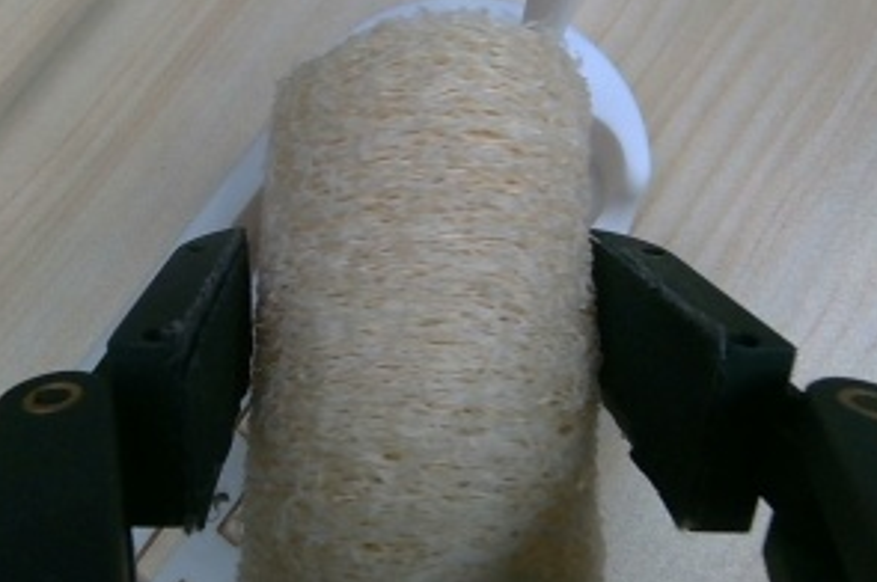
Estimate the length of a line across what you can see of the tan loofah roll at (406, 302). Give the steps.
True span: about 3.9 cm
Edge pixels: (257, 302), (593, 302)
Span in the image = 593 - 257 = 336 px
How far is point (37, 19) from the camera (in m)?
0.148
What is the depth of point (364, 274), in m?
0.066
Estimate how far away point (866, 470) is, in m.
0.053
